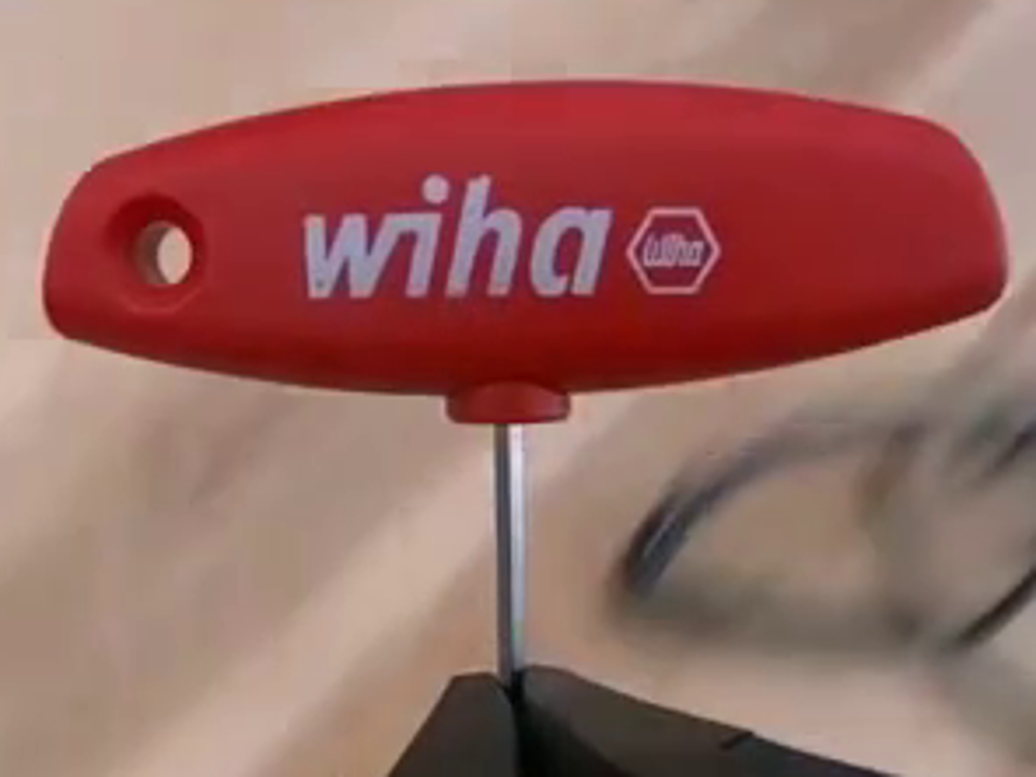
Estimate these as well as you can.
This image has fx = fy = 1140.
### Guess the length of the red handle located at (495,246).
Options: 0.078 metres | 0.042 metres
0.078 metres

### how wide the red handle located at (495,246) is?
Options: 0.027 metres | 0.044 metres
0.027 metres

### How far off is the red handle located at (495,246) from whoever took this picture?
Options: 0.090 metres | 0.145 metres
0.090 metres

